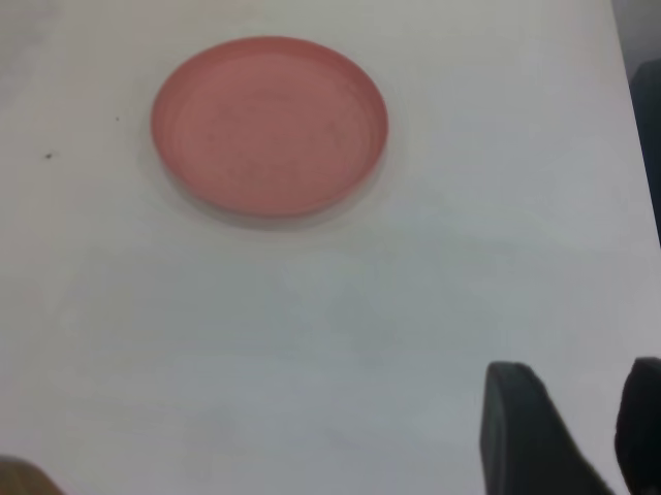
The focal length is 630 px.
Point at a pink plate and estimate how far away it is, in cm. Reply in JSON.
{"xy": [269, 125], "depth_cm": 56.2}
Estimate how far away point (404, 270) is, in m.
0.495
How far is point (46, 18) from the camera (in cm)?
63.2
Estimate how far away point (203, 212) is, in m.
0.515
